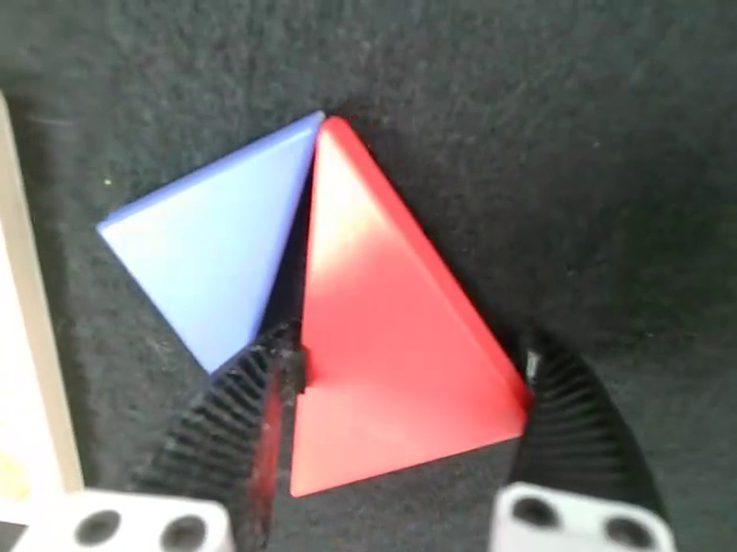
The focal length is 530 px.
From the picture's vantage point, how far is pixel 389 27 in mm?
85

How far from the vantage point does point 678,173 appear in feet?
0.31

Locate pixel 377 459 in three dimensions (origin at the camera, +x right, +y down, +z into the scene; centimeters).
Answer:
(0.2, 4.2, 12.2)

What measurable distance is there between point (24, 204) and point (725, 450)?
16.5cm

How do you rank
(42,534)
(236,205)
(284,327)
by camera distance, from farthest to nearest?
(284,327)
(236,205)
(42,534)

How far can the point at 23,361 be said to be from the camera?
0.382 feet

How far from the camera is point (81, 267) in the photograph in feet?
0.36

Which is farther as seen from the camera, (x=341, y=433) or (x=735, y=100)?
(x=341, y=433)

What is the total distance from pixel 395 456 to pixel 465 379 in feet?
0.09

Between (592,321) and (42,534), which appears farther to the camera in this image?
(592,321)

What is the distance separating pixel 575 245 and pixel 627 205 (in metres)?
0.01

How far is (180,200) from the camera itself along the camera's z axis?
0.300 ft

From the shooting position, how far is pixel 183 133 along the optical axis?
0.312 feet

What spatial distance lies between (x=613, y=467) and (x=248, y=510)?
0.06 m

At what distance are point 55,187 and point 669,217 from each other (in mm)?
116

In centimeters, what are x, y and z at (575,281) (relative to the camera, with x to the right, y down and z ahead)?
(4.1, 0.1, 10.7)

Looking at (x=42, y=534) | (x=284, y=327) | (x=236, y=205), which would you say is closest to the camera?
(x=42, y=534)

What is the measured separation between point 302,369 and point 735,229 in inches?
3.49

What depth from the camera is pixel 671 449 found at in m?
0.13

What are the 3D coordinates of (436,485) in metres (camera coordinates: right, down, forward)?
(0.018, 0.055, 0.140)

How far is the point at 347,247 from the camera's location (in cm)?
9.6

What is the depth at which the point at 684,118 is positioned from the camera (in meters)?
0.09

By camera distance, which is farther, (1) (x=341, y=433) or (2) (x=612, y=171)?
(1) (x=341, y=433)
